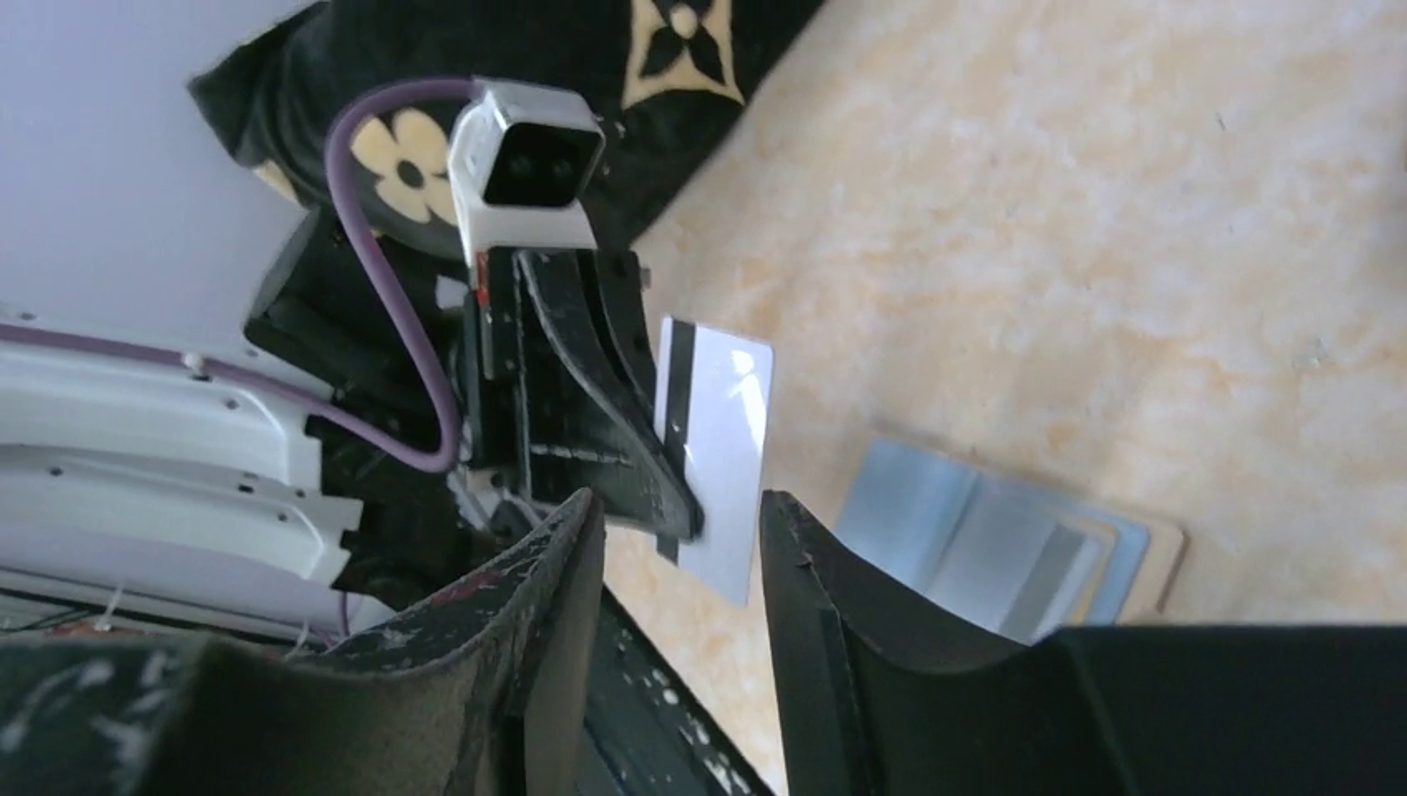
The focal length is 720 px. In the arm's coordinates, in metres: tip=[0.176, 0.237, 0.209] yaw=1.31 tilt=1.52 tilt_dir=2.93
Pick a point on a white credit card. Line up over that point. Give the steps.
White credit card: pixel (715, 365)
Where the gripper would land: (1073, 681)
Error right in the image ≈ -0.022 m
Error up in the image ≈ 0.069 m
Image right, in the arm's axes = (cos(yaw), sin(yaw)) = (cos(1.31), sin(1.31)) = (0.258, 0.966)
Image up, in the arm's axes = (-sin(yaw), cos(yaw)) = (-0.966, 0.258)
Move = error right × image right + error up × image up = -0.022 × (0.258, 0.966) + 0.069 × (-0.966, 0.258) = (-0.072, -0.003) m
Target = tip + move = (0.176, 0.237) + (-0.072, -0.003) = (0.104, 0.234) m
Length of the move = √((-0.072)² + (-0.003)²) = 0.072 m
Already lined up (within 0.02 m)? 0.072 ≥ 0.02, so no
